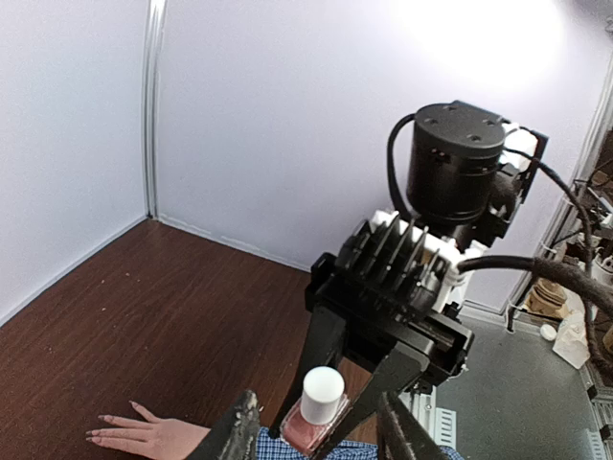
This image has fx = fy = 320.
How far away does the wall @ 498,38 sit from the point where this was shot in m? Just the number. 0.465
What's the distance from my viewpoint to the spot at pixel 120,131 in m? Just the number. 0.669
I'd like to know the distance between the wall @ 498,38 and the spot at pixel 421,215. (Unit: m) Just the number. 0.533
How far apart, point to point, are the spot at pixel 270,59 and the spot at pixel 395,402 in m? Just the number. 0.691
Which of the spot at pixel 465,175 and the spot at pixel 270,59 is at the front, depth-wise? spot at pixel 465,175
How far does the camera sit from the spot at pixel 395,402 in m? Just the number. 0.082
Which lies at the greater depth: the spot at pixel 434,64 or the spot at pixel 183,231? spot at pixel 183,231
Range to the spot at pixel 421,215 in m? Just the number. 0.200
